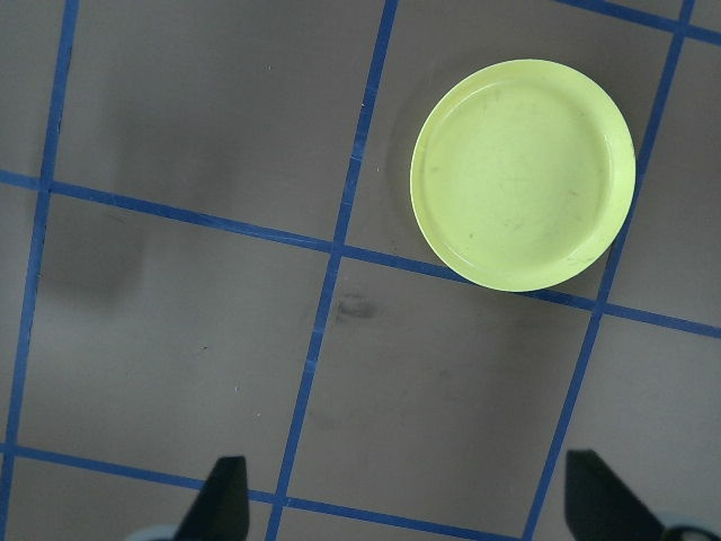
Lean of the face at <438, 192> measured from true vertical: 87°
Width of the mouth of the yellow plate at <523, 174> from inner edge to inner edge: 7 in
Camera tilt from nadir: 10°
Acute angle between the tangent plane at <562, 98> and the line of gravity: 67°
